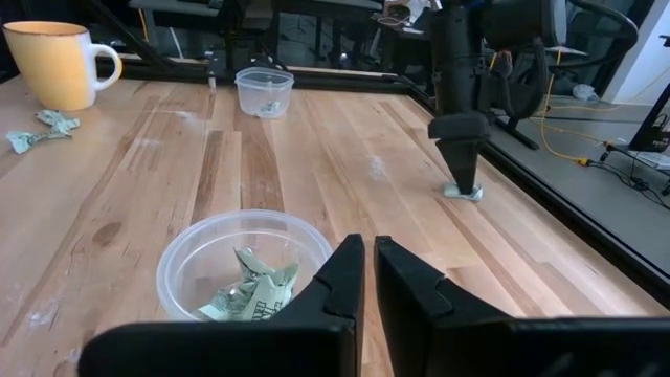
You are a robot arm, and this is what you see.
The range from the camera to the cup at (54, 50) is 42.3 centimetres.
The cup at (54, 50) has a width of 10.1 centimetres.
